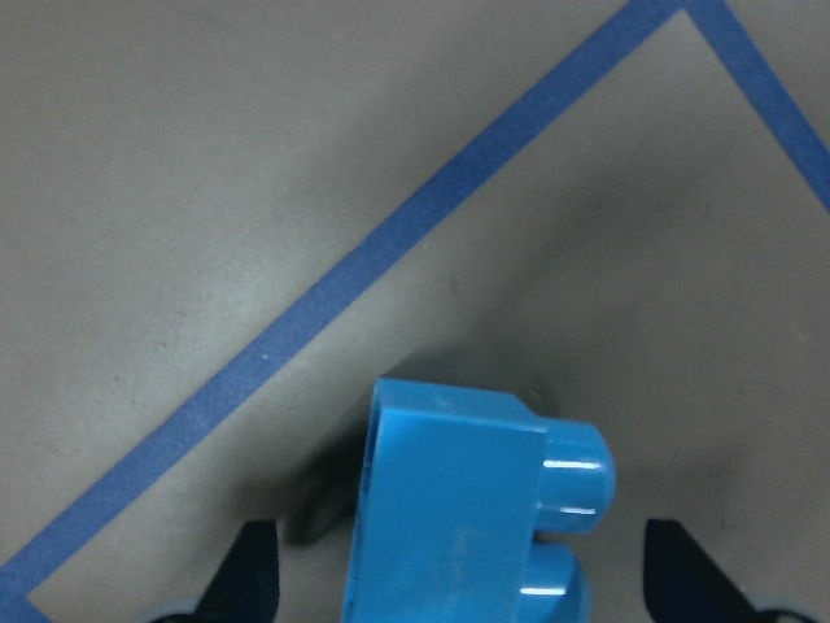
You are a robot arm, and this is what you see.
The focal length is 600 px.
In the tool frame, the up-or-down offset from the tool line to the blue block seen at x=468, y=473 is 2.6 centimetres up.
